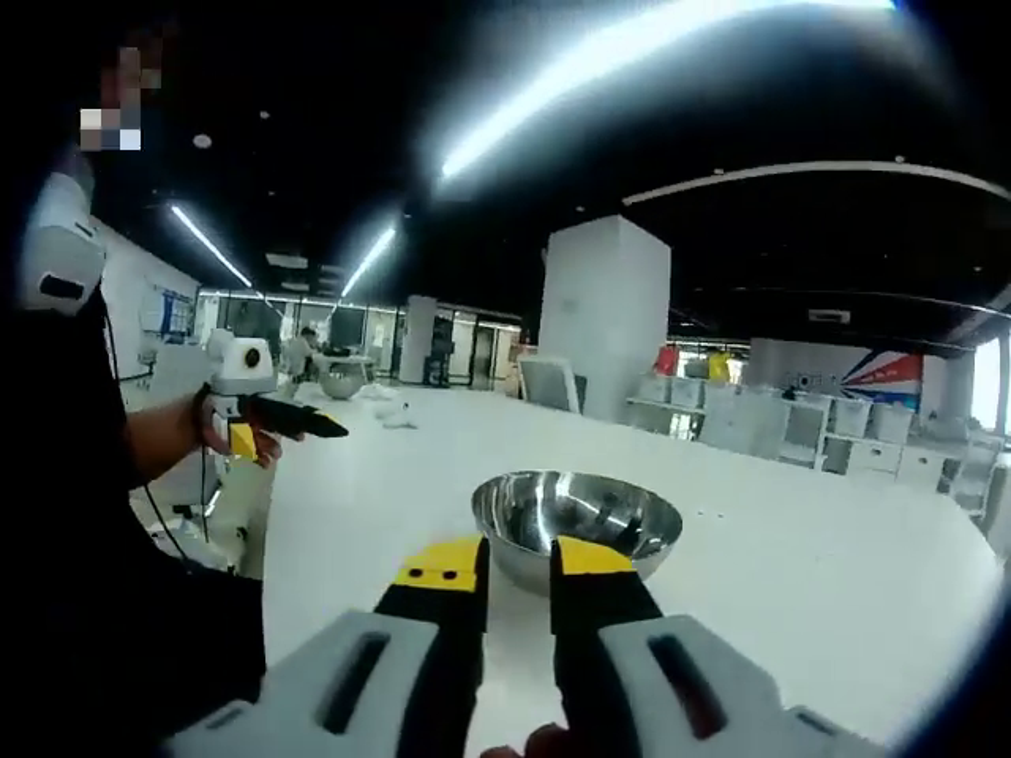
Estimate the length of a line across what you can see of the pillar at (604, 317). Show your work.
True span ≈ 147.5 cm
Endpoints: (542, 313), (667, 323)
Apparent span = √((667 − 542)² + (323 − 313)²) = 125 px
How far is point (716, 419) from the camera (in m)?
2.198
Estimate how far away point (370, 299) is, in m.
6.139
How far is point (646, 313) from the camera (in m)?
3.412
